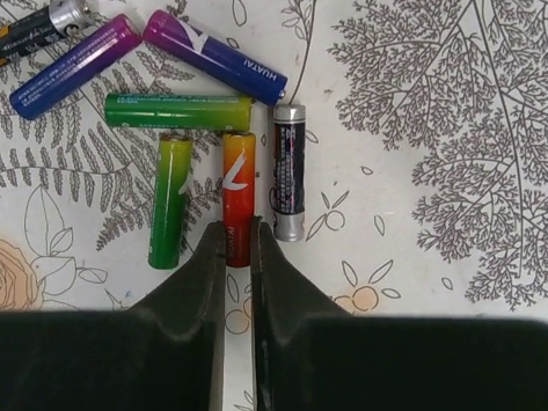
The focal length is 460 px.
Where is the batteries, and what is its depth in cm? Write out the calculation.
Position in the image: (177, 112)
Opposite edges: (104, 109), (249, 114)
Apparent size = √((249 - 104)² + (114 - 109)²) = 145 px
True size ≈ 4.3 cm
Distance = focal length × true size / apparent size = 460 × 4.3 / 145 = 13.6 cm
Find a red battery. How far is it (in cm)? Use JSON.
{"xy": [239, 186], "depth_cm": 13.8}
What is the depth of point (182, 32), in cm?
12.7
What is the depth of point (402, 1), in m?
0.132
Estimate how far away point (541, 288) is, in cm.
15.5
